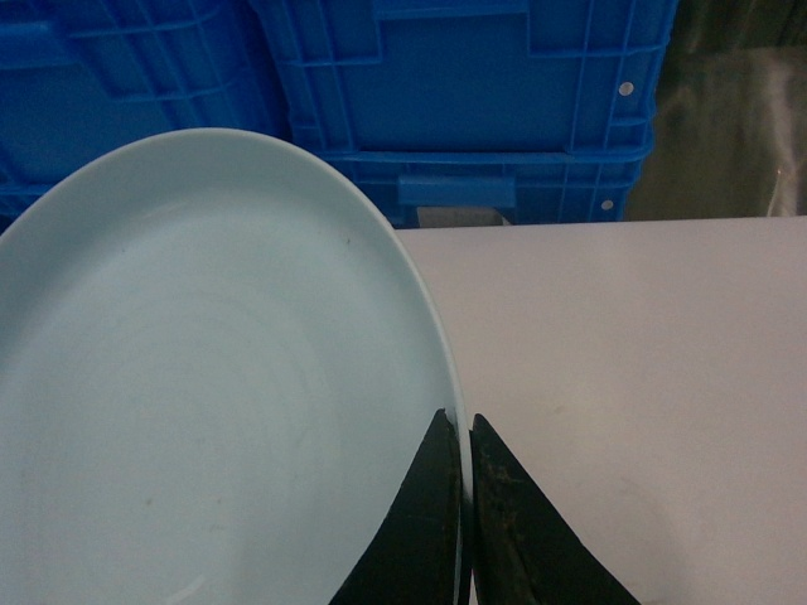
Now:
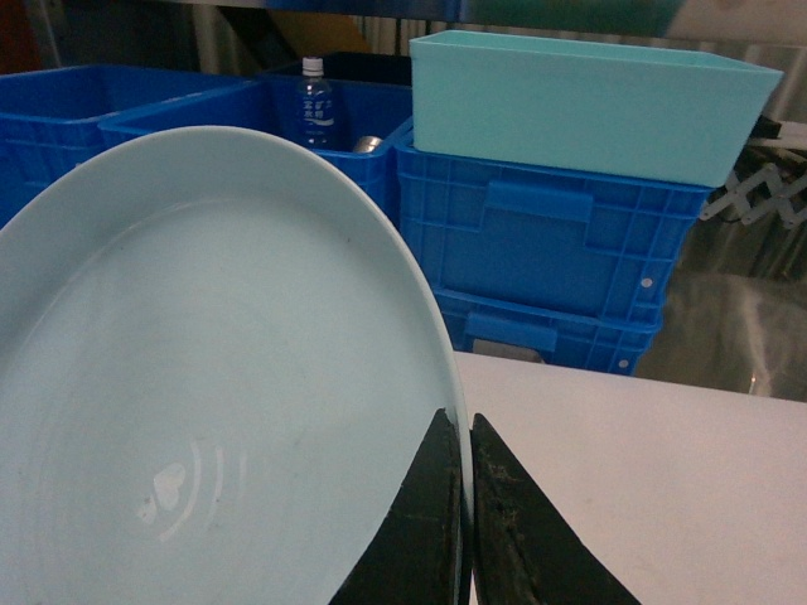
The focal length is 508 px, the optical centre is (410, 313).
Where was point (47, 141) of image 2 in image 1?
out of view
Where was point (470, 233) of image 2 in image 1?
[371, 66]
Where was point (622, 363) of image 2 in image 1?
[605, 205]
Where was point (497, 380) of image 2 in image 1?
[443, 260]
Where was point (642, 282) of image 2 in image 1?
[619, 90]
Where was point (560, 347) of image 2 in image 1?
[523, 199]
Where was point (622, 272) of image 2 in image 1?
[589, 81]
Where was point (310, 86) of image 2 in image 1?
out of view
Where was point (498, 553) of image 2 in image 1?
on the gripper
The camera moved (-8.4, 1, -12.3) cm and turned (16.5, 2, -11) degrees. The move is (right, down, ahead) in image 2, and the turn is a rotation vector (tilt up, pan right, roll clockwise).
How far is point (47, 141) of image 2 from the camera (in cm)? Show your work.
In image 1: out of view, so can't triangulate
Depth ≈ 56.1 cm
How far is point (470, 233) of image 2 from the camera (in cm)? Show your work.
In image 1: (371, 66)
Lens distortion: small
Corrected for the turn = (371, 66) rotated by (-16.5, -2, 11) degrees = (388, 223)
Shift in x = 388 - 470 = -82 px
Pixels from centre = 388 - 410 = -22 px
Depth = (focal length · move right - pixels from centre · move ahead) / shift = (508 · (-8.4) - (-22) · (-12.3)) / (-82) = (-4267.2 - 270.6) / (-82) = -4537.8 / (-82) = 55.3 cm
